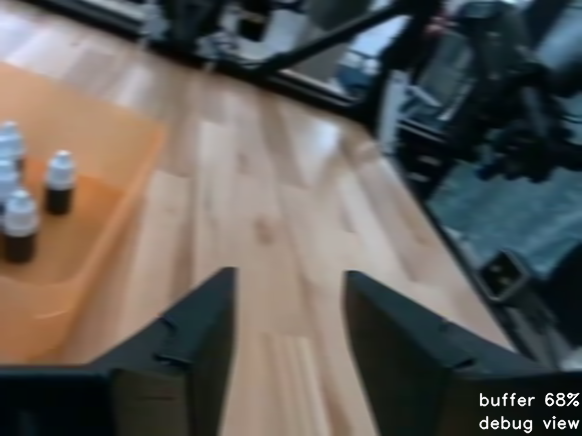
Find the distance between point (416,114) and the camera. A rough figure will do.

It's 31 in away.

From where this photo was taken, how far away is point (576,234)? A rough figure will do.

It's 82 in away.

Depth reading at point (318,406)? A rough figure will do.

Looks like 10 in.

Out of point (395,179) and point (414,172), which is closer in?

Point (395,179), it seems.

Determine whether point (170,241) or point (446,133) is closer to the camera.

Should be point (170,241).

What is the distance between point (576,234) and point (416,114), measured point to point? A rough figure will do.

Approximately 70 in.

